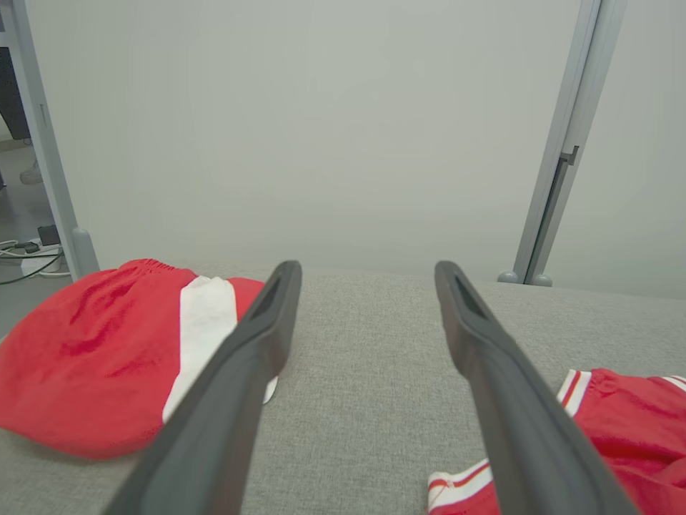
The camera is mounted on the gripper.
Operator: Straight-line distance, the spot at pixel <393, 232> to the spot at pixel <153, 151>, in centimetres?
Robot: 49.8 centimetres.
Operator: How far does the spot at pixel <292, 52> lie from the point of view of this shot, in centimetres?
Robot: 58.7 centimetres.
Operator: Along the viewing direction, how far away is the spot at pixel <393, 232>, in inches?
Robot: 27.3 inches.
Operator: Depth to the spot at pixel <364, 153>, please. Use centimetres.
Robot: 63.8 centimetres.
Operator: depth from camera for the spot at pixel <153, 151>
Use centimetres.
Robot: 71.1 centimetres.
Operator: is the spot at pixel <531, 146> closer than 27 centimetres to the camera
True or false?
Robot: False.
